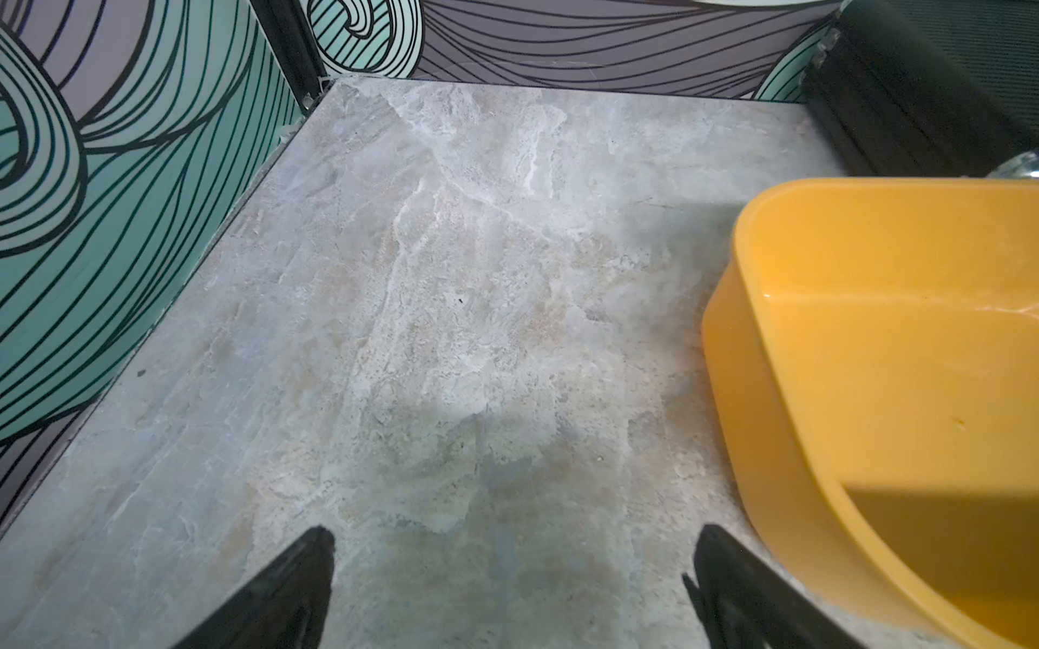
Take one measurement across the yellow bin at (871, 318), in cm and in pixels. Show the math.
True span ≈ 15.8 cm
Edge pixels: (870, 179), (870, 616)
Span in the image = 616 − 179 = 437 px
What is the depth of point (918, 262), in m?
0.184
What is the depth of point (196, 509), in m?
0.162
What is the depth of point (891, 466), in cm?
15.9
